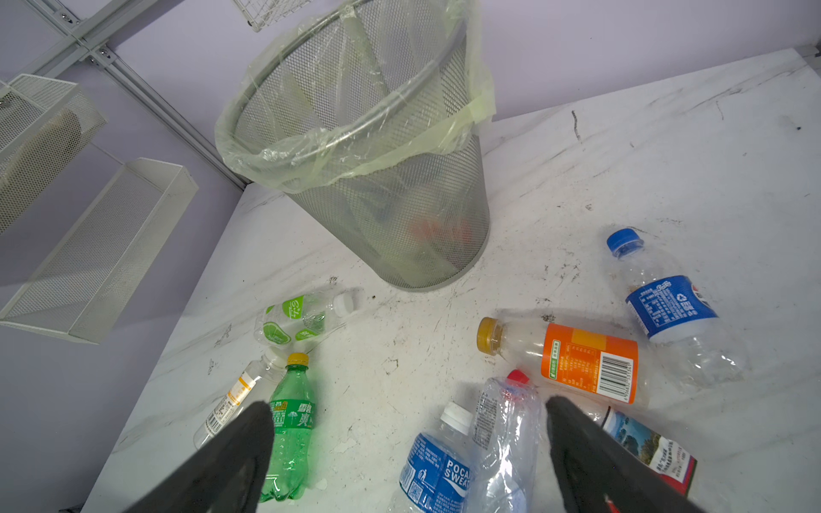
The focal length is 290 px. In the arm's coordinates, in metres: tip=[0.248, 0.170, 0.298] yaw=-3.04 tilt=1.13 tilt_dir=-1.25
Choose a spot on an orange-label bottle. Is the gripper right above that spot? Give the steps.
Orange-label bottle: pixel (588, 360)
Where the gripper would land: (503, 445)
Offset right in the image ≈ 0.087 m
Offset up in the image ≈ 0.062 m
Image right, in the arm's axes = (cos(yaw), sin(yaw)) = (cos(-3.04), sin(-3.04)) = (-0.995, -0.101)
Image up, in the arm's axes = (-sin(yaw), cos(yaw)) = (0.101, -0.995)
Move = offset right × image right + offset up × image up = 0.087 × (-0.995, -0.101) + 0.062 × (0.101, -0.995) = (-0.080, -0.070) m
New position = tip + move = (0.248, 0.170) + (-0.080, -0.070) = (0.168, 0.100) m
Distance to move = √((-0.080)² + (-0.070)²) = 0.106 m
Lined up (within 0.02 m)? 0.106 ≥ 0.02, so no
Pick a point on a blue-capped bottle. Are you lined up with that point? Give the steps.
Blue-capped bottle: pixel (699, 351)
Where the gripper would land: (503, 445)
Offset right in the image ≈ 0.172 m
Offset up in the image ≈ 0.060 m
Image right, in the arm's axes = (cos(yaw), sin(yaw)) = (cos(-3.04), sin(-3.04)) = (-0.995, -0.101)
Image up, in the arm's axes = (-sin(yaw), cos(yaw)) = (0.101, -0.995)
Move = offset right × image right + offset up × image up = 0.172 × (-0.995, -0.101) + 0.060 × (0.101, -0.995) = (-0.165, -0.077) m
New position = tip + move = (0.248, 0.170) + (-0.165, -0.077) = (0.083, 0.093) m
Distance to move = √((-0.165)² + (-0.077)²) = 0.182 m
Lined up (within 0.02 m)? 0.182 ≥ 0.02, so no
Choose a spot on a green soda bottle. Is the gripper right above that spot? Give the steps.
Green soda bottle: pixel (292, 399)
Where the gripper would land: (503, 445)
Offset right in the image ≈ -0.261 m
Offset up in the image ≈ 0.055 m
Image right, in the arm's axes = (cos(yaw), sin(yaw)) = (cos(-3.04), sin(-3.04)) = (-0.995, -0.101)
Image up, in the arm's axes = (-sin(yaw), cos(yaw)) = (0.101, -0.995)
Move = offset right × image right + offset up × image up = -0.261 × (-0.995, -0.101) + 0.055 × (0.101, -0.995) = (0.265, -0.028) m
New position = tip + move = (0.248, 0.170) + (0.265, -0.028) = (0.513, 0.142) m
Distance to move = √(0.265² + (-0.028)²) = 0.266 m
Lined up (within 0.02 m)? 0.266 ≥ 0.02, so no
